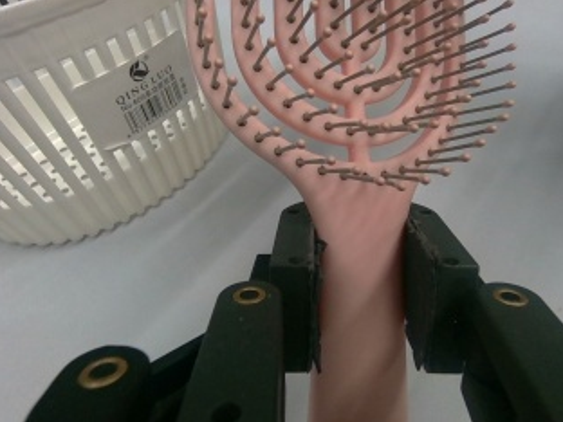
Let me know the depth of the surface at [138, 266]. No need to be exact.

~18 centimeters

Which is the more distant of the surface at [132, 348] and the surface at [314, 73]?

the surface at [314, 73]

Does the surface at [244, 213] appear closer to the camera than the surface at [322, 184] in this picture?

no

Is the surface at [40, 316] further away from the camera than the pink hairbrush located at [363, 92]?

yes

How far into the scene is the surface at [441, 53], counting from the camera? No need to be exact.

~9 centimeters

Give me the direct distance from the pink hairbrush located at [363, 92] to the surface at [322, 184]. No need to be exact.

~2 centimeters

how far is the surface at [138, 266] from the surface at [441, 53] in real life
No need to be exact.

~15 centimeters

